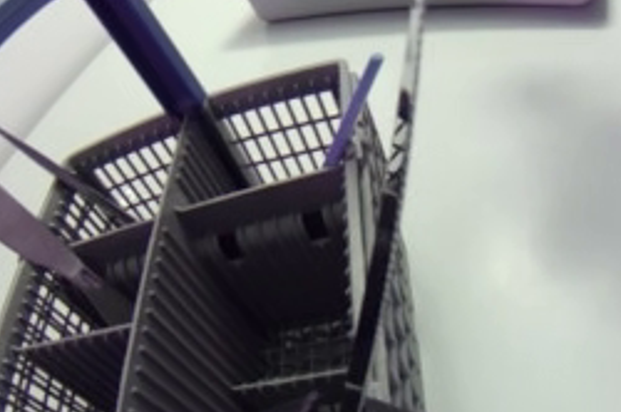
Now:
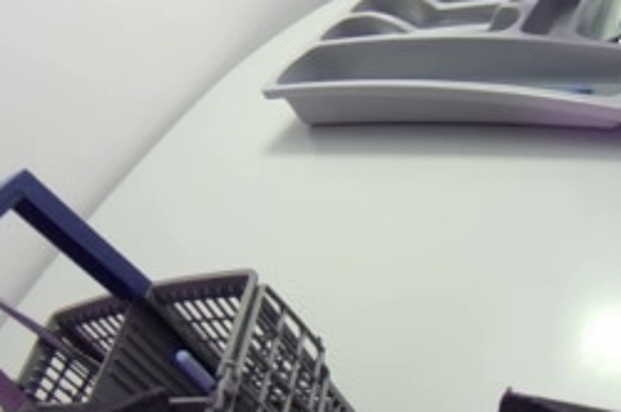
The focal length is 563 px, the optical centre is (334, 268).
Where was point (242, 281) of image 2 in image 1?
[328, 72]
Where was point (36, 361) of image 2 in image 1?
[54, 204]
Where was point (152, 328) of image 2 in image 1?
[207, 149]
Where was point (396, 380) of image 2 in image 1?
[434, 210]
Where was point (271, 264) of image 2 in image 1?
hidden
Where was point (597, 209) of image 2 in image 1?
[583, 64]
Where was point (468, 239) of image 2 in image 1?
[468, 92]
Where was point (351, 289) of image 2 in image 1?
hidden
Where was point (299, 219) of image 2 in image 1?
hidden
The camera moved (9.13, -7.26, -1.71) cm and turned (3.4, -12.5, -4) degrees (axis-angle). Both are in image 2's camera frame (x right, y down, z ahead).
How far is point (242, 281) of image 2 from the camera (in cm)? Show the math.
Match in image 1: (328, 72)
Lens distortion: too large to triangulate
Depth ≈ 24.4 cm
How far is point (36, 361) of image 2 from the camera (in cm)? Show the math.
Match in image 1: (54, 204)
Lens distortion: too large to triangulate
Depth ≈ 27.8 cm
